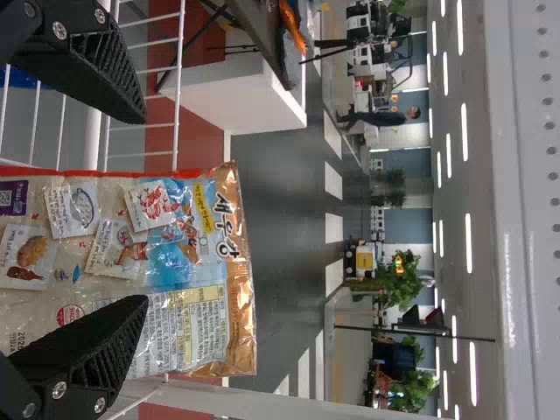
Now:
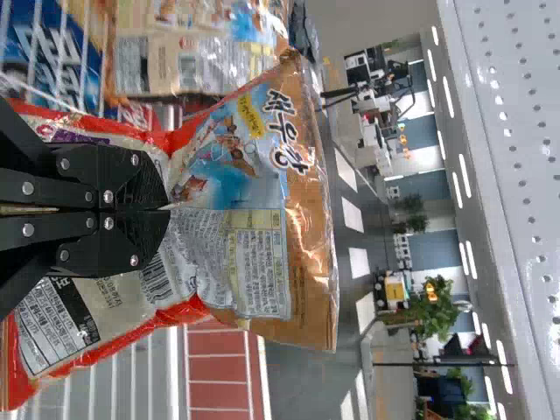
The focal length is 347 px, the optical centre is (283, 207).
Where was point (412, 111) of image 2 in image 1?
[407, 84]
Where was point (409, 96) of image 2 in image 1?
[407, 68]
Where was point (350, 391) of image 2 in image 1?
[309, 349]
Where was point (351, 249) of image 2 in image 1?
[328, 215]
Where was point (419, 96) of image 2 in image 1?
[417, 69]
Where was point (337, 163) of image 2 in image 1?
[324, 126]
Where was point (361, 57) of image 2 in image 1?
[364, 18]
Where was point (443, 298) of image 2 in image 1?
[409, 272]
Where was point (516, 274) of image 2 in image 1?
[515, 191]
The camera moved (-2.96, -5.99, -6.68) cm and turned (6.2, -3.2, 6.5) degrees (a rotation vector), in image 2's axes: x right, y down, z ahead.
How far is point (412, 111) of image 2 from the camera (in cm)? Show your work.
Match in image 1: (407, 84)
Lens distortion: small
With the camera's turn undone = (407, 84) rotated by (-6.2, 3.2, -6.5) degrees = (412, 109)
Shift in y = 109 - 111 = -2 px, too small to triangulate
Estimated depth ≈ 742.9 cm
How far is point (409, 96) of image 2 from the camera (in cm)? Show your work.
Match in image 1: (407, 68)
Lens distortion: small
With the camera's turn undone = (407, 68) rotated by (-6.2, 3.2, -6.5) degrees = (410, 94)
Shift in y = 94 - 96 = -2 px, too small to triangulate
Estimated depth ≈ 745.3 cm
